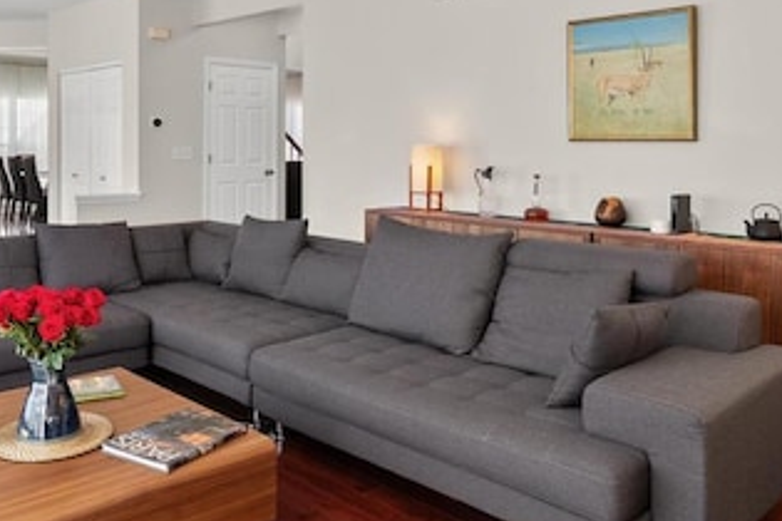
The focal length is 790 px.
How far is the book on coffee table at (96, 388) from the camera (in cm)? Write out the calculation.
Endpoints: (70, 390), (122, 385)
Actual size ≈ 18.5 cm
Apparent size = √((122 − 70)² + (390 − 385)²) = 52 px
Distance = focal length × actual size / apparent size = 790 × 18.5 / 52 = 281.1 cm
